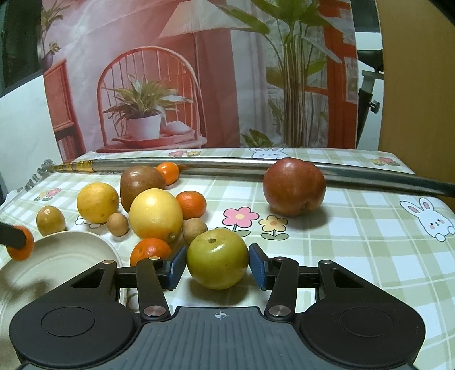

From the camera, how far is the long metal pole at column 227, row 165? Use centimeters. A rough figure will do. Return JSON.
{"result_cm": 32}
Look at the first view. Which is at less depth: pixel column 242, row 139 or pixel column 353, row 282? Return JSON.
{"result": "pixel column 353, row 282"}
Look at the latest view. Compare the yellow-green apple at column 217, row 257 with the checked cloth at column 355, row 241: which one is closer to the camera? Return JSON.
{"result": "yellow-green apple"}
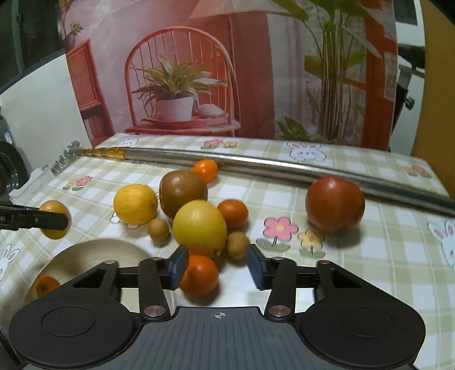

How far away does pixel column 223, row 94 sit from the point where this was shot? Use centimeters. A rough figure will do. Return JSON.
{"result_cm": 61}
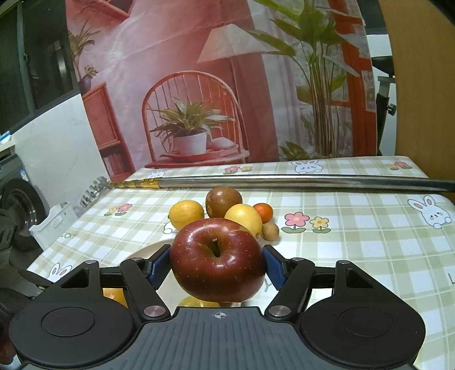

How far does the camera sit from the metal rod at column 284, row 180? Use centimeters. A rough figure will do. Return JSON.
{"result_cm": 41}
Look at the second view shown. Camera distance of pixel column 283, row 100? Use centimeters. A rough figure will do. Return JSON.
{"result_cm": 56}
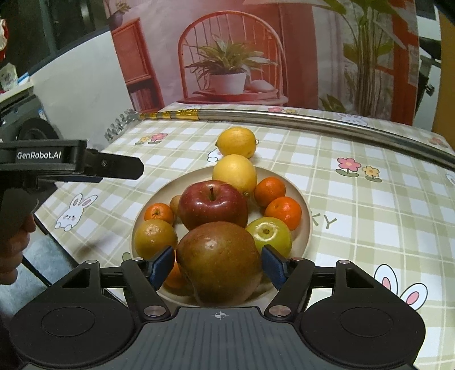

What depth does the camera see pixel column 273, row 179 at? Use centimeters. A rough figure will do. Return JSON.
{"result_cm": 24}
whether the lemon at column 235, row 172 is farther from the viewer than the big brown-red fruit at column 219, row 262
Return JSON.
{"result": true}
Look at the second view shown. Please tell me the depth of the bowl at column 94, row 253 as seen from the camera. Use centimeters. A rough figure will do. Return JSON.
{"result_cm": 23}
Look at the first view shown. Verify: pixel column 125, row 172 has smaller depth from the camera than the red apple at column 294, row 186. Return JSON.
{"result": false}
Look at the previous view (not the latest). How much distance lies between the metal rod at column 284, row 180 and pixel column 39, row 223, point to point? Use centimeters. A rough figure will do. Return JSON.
{"result_cm": 157}
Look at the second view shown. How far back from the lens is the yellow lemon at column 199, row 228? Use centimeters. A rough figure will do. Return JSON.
{"result_cm": 20}
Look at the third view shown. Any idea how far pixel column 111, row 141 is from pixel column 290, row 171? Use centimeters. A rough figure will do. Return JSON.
{"result_cm": 82}
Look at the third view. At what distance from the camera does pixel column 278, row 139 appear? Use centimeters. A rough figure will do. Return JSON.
{"result_cm": 73}
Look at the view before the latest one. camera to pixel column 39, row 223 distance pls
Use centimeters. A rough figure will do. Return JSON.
{"result_cm": 110}
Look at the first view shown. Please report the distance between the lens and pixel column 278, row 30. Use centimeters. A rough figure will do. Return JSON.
{"result_cm": 45}
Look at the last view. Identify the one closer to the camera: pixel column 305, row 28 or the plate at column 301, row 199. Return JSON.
{"result": "plate at column 301, row 199"}
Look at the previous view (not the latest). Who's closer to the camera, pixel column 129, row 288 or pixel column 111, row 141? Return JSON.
{"result": "pixel column 129, row 288"}
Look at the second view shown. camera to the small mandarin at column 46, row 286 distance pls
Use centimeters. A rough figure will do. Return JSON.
{"result_cm": 16}
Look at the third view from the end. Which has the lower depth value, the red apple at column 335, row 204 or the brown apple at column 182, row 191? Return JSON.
{"result": "red apple"}
